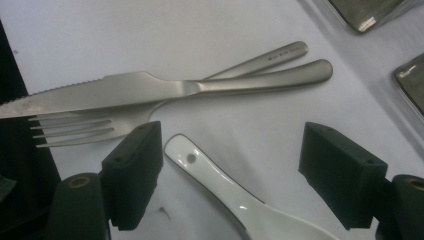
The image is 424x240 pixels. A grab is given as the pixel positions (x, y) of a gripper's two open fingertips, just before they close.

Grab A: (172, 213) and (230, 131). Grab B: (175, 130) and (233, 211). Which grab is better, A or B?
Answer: A

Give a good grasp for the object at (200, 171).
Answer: [[183, 195], [223, 149]]

